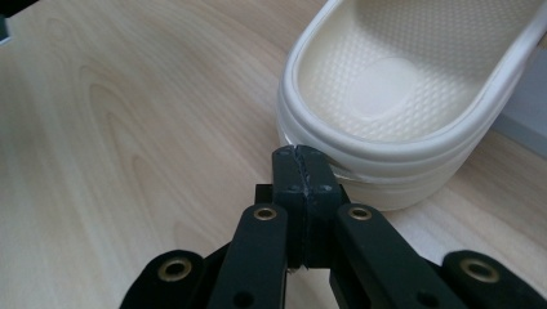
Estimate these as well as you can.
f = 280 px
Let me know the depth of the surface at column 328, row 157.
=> Approximately 10.4 centimetres.
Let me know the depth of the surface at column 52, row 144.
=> Approximately 20.3 centimetres.
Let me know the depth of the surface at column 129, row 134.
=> Approximately 19.4 centimetres.
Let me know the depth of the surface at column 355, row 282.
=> Approximately 6.7 centimetres.
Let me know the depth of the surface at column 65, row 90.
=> Approximately 22.8 centimetres.
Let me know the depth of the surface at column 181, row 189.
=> Approximately 16.7 centimetres.
